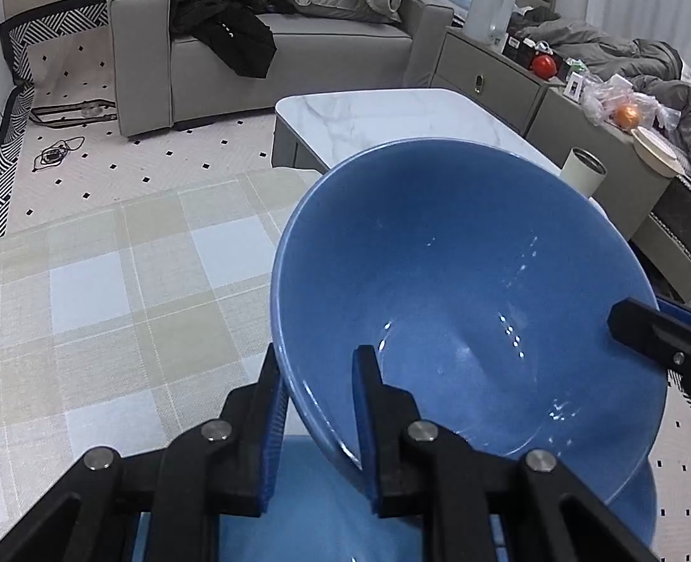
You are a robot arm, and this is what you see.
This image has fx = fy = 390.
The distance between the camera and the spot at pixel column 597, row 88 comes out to 1.093 m.
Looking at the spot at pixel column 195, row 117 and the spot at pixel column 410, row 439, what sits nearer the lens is the spot at pixel column 410, row 439.
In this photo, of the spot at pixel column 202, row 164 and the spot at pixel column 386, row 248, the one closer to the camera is the spot at pixel column 386, row 248.
